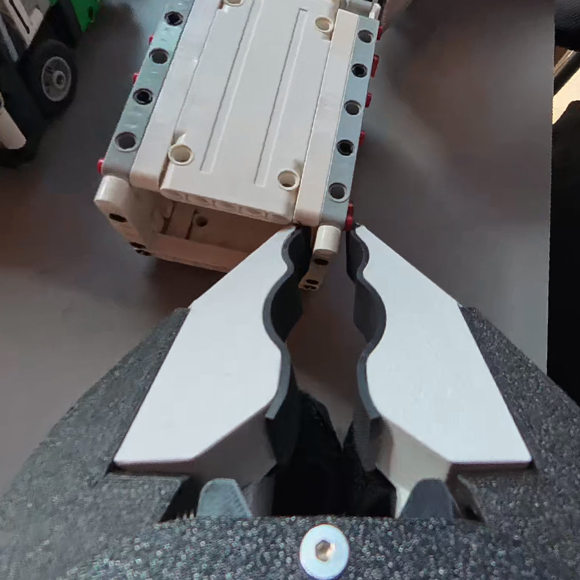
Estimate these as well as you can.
which farther the white box module at x=246, y=83 or pixel x=578, y=309: pixel x=578, y=309
pixel x=281, y=30 depth value (cm): 13.2
pixel x=157, y=321 camera range (cm): 16.1
Distance (the white box module at x=246, y=83, pixel x=315, y=175) (cm): 3.7
closer to camera (pixel x=315, y=175 vs pixel x=87, y=436): pixel x=87, y=436
pixel x=16, y=419 z distance from camera (cm): 14.6
pixel x=66, y=258 depth from viewpoint (cm): 16.6
